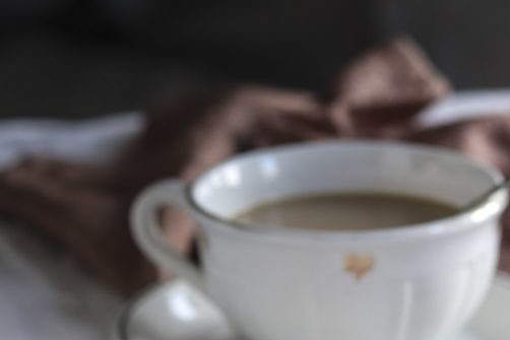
The longest side of the rim of teacup at column 373, row 235 is approximately 10.1 cm.
Along the camera's viewing axis, the white teacup at column 334, row 268 is 53.5 cm out.
